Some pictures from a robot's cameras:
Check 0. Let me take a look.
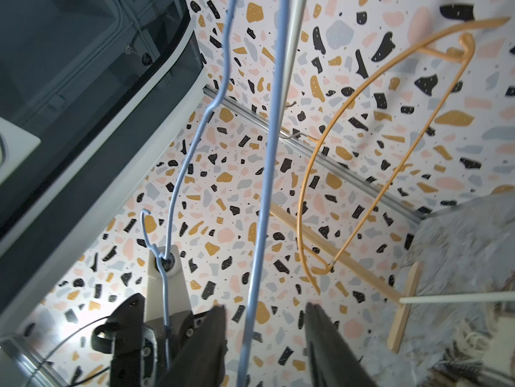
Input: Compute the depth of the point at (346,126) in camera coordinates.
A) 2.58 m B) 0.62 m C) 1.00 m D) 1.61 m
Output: B
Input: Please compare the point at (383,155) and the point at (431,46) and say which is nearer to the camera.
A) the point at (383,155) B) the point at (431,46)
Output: B
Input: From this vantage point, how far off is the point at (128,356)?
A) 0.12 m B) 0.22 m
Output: B
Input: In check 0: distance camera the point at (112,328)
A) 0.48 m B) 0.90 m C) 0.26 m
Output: C
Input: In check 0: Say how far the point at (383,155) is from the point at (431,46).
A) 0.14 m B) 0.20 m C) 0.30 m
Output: C
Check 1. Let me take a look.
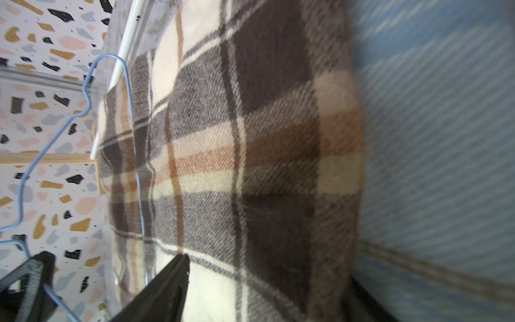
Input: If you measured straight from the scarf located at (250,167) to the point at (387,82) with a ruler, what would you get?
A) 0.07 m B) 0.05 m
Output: A
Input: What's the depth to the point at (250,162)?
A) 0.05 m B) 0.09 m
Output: B
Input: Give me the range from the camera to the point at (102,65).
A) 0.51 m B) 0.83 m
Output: A
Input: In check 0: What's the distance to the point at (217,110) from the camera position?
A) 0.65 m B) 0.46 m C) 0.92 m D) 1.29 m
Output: C
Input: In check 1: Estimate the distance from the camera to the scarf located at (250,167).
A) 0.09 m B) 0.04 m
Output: A
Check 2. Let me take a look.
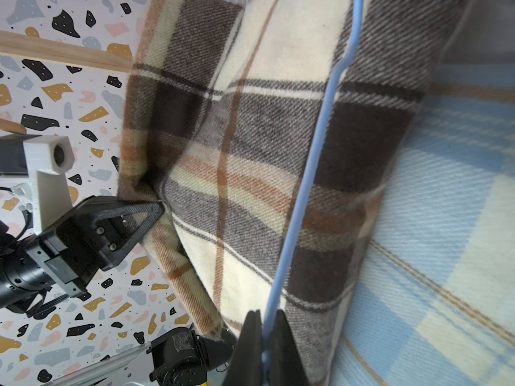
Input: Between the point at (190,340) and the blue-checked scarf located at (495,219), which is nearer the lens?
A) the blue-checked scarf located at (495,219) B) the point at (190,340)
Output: A
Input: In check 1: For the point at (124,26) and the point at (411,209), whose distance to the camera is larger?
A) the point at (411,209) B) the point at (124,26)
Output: B
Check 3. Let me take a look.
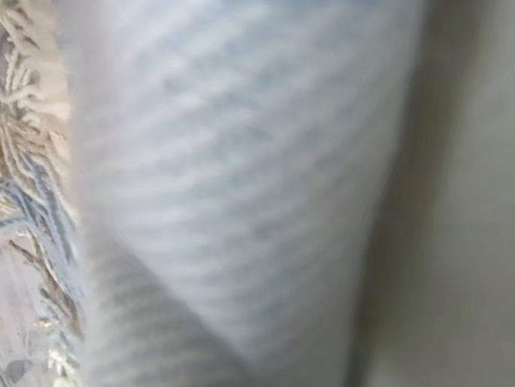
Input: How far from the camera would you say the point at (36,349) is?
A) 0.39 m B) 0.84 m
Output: A
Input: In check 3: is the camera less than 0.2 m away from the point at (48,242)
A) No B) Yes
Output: A
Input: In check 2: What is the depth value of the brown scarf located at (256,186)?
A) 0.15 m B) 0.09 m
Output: A
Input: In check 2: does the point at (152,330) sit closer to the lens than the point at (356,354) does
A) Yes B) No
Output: B
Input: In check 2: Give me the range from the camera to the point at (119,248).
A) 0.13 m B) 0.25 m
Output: B
